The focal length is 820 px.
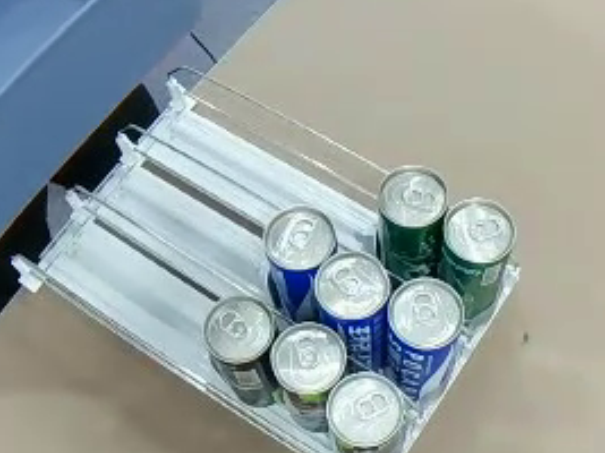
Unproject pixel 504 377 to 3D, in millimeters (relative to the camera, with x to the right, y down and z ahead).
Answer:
(167, 124, 655)

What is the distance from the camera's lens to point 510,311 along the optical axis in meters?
0.681

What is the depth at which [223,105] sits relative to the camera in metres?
0.804

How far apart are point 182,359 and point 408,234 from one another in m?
0.232

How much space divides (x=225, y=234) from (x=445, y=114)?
0.791ft

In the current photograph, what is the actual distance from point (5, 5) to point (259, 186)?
283 mm

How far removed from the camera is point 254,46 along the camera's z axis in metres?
0.838

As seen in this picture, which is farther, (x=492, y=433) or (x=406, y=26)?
(x=406, y=26)

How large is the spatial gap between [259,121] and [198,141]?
0.204 ft

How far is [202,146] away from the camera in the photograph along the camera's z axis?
2.561 feet

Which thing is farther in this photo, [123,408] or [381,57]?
[381,57]

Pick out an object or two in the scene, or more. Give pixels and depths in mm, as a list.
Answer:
- dispenser (162,218): 747 mm

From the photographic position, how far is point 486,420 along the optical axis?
25.22 inches

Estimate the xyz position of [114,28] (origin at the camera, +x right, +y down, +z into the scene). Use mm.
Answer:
(-121, -128, 505)

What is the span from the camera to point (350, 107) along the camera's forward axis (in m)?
0.791

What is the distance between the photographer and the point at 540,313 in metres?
0.679

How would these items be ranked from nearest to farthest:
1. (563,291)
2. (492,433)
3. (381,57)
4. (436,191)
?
(436,191), (492,433), (563,291), (381,57)

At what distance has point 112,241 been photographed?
74.1cm
